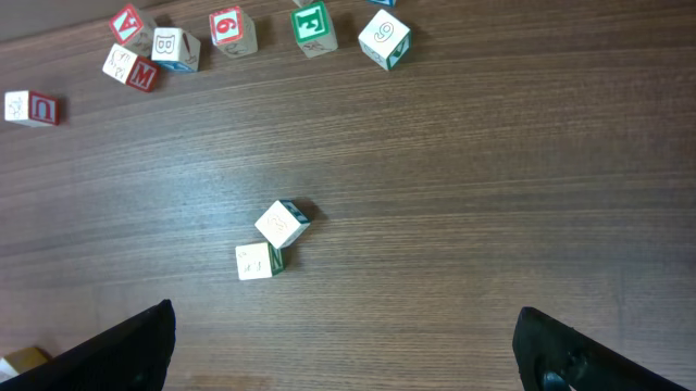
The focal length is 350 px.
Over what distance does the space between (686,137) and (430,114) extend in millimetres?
190

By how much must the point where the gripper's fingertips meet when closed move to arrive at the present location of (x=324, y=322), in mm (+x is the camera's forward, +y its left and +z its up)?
(221, 18, -79)

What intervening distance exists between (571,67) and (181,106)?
352 mm

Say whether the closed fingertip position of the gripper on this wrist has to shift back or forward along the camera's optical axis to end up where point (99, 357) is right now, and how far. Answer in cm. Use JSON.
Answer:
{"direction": "back", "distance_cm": 2.8}

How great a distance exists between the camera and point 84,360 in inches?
2.52

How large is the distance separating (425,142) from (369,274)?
0.12 meters

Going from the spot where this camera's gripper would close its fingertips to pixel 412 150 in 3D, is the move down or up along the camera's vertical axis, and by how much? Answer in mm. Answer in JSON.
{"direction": "up", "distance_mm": 73}

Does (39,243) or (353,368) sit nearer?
(353,368)

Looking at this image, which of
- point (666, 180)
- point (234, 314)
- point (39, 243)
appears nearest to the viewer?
point (666, 180)

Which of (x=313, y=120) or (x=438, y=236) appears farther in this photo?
(x=313, y=120)

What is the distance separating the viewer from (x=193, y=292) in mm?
342

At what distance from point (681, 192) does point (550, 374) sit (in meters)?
0.28

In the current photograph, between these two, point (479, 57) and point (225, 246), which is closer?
point (479, 57)

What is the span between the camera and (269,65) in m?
0.33

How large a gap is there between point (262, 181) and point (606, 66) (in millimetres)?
302

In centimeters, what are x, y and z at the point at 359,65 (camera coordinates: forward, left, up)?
(31.5, -1.3, 11.5)

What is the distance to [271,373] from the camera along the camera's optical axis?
324 millimetres

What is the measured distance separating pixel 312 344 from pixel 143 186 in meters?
0.23

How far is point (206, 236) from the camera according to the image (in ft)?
1.12

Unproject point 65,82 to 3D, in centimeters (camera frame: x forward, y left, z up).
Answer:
(37.9, 30.2, 12.2)

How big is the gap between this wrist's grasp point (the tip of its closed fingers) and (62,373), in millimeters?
60

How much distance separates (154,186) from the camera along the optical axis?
0.35 m

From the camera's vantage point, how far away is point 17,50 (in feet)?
1.29

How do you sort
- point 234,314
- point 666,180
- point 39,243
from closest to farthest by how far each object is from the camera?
1. point 666,180
2. point 234,314
3. point 39,243

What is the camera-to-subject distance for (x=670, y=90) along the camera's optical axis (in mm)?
267

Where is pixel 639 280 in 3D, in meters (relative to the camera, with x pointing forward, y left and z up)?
(0.268, -0.226, -0.066)

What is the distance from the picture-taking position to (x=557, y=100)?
28.2cm
